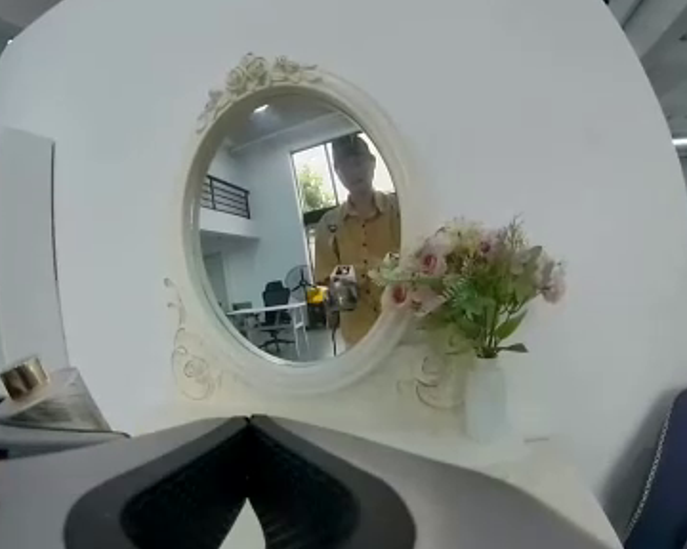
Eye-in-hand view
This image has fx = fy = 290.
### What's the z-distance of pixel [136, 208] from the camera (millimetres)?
614 mm

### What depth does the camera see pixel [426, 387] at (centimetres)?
48.9 cm

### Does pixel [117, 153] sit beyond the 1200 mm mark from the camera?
no

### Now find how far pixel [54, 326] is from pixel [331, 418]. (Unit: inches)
41.7 in

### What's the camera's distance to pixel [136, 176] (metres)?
0.611 m

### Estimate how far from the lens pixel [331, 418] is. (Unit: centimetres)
53.2 cm

